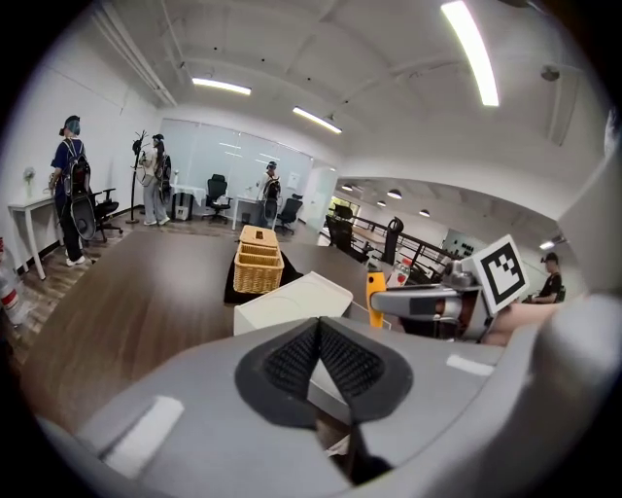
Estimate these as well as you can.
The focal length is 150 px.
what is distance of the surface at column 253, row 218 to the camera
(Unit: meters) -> 3.500 m
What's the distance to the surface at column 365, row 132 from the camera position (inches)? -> 126.9 in
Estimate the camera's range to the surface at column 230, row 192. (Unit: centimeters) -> 317.5 cm
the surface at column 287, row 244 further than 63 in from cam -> nope
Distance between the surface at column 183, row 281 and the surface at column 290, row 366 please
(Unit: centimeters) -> 41.3 cm
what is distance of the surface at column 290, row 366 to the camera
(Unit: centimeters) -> 6.6 cm
